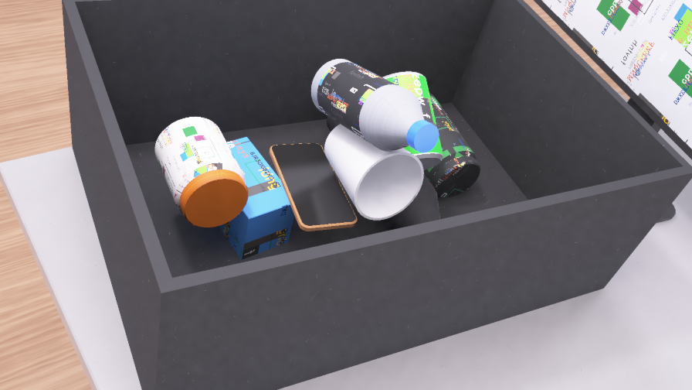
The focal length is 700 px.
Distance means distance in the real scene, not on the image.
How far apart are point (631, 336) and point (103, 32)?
0.737 m

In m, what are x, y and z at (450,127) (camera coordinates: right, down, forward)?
(0.145, -0.094, 0.971)

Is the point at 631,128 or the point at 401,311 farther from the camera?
the point at 631,128

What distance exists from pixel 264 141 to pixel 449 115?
319 millimetres

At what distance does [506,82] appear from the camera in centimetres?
102.2

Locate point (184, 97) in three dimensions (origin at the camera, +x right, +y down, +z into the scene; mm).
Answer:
(-208, -126, 901)

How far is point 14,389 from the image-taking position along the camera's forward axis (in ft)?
4.188

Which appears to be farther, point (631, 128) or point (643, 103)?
point (643, 103)

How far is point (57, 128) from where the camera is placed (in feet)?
5.749

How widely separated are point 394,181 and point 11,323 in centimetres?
93.3

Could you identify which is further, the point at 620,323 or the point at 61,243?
the point at 620,323

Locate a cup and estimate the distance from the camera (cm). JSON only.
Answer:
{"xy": [381, 181], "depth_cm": 83.0}

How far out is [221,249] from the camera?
0.834 meters

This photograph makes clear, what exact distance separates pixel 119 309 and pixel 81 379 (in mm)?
665

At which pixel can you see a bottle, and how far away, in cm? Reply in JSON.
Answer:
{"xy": [372, 107], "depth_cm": 71.0}

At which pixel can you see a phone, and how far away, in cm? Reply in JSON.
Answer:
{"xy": [312, 187], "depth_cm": 82.3}

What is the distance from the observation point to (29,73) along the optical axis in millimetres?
1869

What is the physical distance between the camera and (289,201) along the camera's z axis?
80.6cm

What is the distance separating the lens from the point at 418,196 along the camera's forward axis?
0.868 m

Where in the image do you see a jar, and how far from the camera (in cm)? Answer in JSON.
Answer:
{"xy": [201, 172], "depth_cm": 71.5}

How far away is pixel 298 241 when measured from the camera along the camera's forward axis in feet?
2.850
